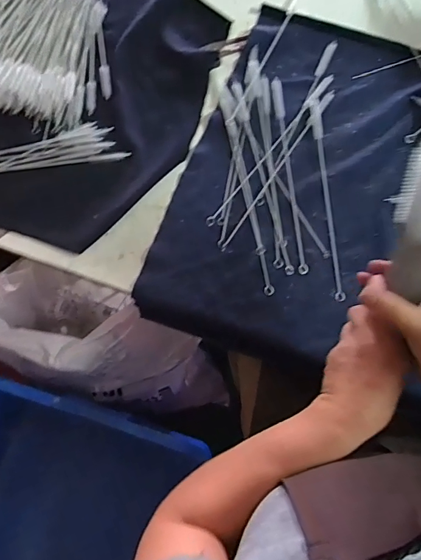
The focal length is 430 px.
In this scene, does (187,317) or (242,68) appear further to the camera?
(242,68)

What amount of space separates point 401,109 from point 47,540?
959 mm

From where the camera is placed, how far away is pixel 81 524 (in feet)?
2.739

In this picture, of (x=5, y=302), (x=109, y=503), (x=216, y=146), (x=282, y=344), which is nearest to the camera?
(x=282, y=344)

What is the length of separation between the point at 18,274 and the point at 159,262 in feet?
1.227

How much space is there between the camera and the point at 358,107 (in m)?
0.603

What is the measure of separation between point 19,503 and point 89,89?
2.426ft

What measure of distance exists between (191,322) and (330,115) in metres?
0.341

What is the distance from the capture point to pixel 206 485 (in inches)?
14.56

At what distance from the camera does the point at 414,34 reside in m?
0.633

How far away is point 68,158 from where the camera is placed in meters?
0.575

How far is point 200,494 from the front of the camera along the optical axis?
0.368m

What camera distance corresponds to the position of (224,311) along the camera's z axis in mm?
530

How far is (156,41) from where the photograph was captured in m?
0.642

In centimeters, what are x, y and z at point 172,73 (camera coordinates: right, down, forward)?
(-5.6, -30.3, 63.1)

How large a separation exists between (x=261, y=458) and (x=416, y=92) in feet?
1.774

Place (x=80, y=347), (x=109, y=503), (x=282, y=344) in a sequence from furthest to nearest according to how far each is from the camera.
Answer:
(x=109, y=503) → (x=80, y=347) → (x=282, y=344)

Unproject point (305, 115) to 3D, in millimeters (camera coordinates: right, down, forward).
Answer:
(131, -228, 599)

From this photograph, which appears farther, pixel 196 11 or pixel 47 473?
pixel 47 473

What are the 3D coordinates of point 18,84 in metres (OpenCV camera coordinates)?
(-0.256, -0.262, 0.576)

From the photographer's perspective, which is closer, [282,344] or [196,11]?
[282,344]

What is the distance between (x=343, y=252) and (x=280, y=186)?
4.74 inches

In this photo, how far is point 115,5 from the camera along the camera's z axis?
0.655 meters
